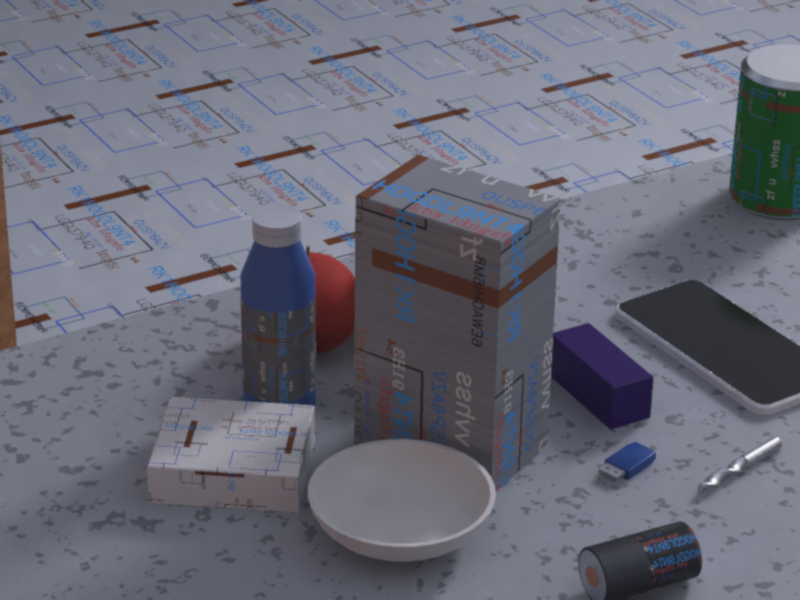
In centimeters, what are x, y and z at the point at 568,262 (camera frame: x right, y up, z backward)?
(11.8, 2.6, -161.8)

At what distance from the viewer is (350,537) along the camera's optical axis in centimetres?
128.3

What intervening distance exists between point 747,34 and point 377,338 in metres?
2.976

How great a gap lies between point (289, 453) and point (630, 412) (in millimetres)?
223

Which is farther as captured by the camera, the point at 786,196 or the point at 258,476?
the point at 786,196

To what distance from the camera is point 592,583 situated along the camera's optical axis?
127.3 centimetres

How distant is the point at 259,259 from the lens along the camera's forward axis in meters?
1.389

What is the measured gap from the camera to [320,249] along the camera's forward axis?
3.494 metres

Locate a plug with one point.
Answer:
[627, 462]

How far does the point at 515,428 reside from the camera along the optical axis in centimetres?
136.9

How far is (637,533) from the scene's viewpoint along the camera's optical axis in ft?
4.217

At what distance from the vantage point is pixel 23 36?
4.171 metres

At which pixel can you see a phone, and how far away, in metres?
[719, 344], 1.508 metres

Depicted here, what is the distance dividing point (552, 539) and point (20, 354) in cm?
38.9

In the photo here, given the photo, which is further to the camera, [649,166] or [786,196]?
[649,166]

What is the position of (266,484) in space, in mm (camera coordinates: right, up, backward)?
(-78, -107, -1343)

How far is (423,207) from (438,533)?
188 mm

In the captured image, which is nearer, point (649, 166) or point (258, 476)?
point (258, 476)

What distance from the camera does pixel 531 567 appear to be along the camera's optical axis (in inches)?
51.51
